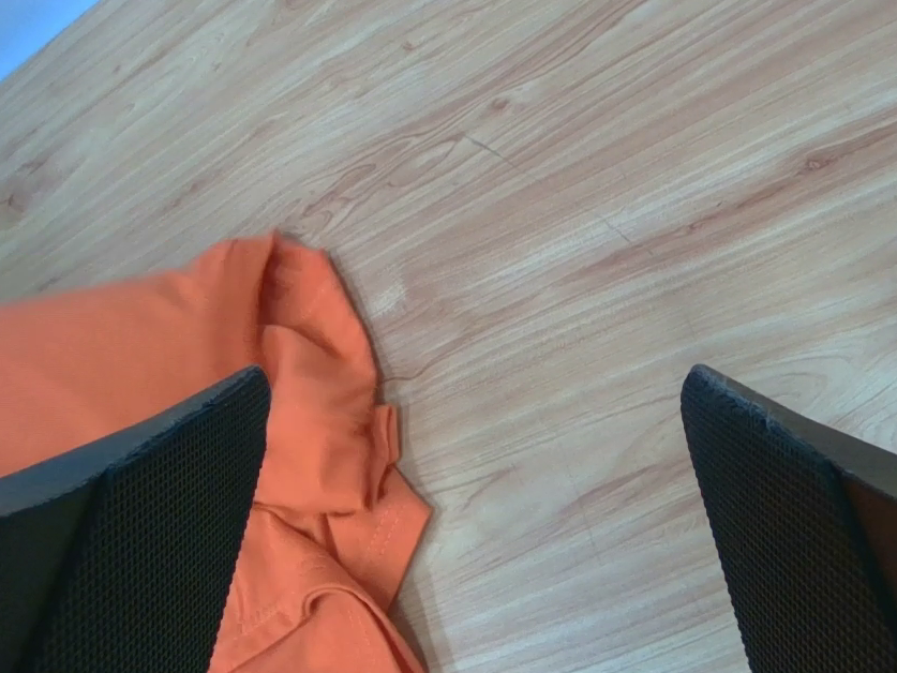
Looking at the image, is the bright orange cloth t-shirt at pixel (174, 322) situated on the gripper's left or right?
Left.
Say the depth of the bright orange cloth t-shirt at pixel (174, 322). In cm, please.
38.2 centimeters.
